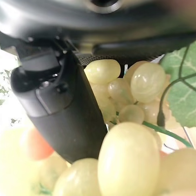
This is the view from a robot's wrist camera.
[request] Hey, which is nearer the camera, point x=195, y=102 or point x=29, y=39? Return JSON.
[reply] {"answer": "point x=29, y=39"}
[request] Can you estimate how far point x=195, y=102 is from point x=161, y=59? I need it in millimetres. Return JSON.
[reply] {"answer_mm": 36}
[request] Relative to the camera, is point x=159, y=109 nearer than point x=149, y=40? Return JSON.
[reply] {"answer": false}
[request] Estimate the distance between the camera and point x=89, y=184. I need it in millimetres. Return JSON.
[reply] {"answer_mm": 51}
[request] is point x=161, y=59 closer than 58 millimeters to the camera
Return JSON.
[reply] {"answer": false}
